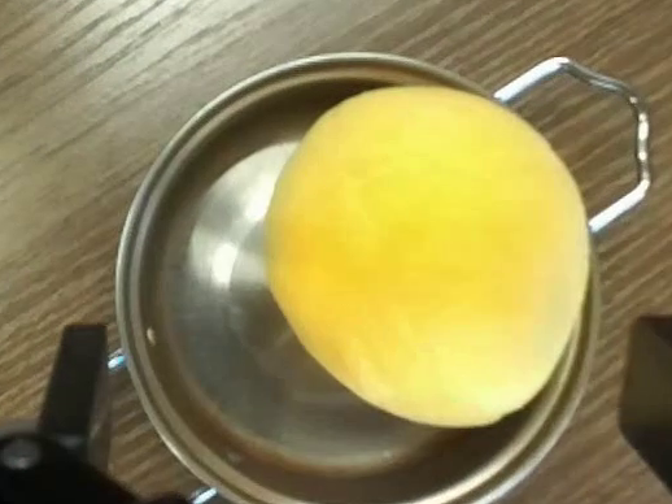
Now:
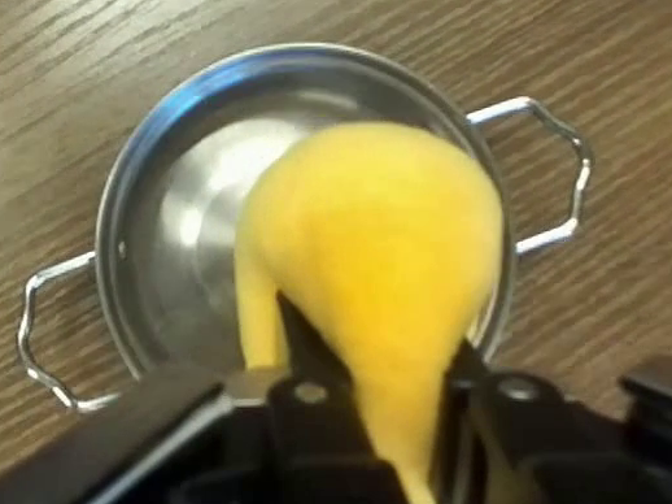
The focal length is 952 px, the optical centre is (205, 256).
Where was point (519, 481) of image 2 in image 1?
on the gripper
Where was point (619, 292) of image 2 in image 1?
out of view
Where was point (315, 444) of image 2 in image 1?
on the gripper
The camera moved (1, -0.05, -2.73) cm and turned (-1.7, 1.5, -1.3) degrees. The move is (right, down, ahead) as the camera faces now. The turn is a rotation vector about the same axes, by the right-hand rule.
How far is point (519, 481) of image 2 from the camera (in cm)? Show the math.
Match in image 1: it moves with the camera, so can't triangulate
Depth ≈ 10.8 cm
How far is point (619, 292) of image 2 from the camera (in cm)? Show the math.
Match in image 1: out of view, so can't triangulate
Depth ≈ 25.3 cm
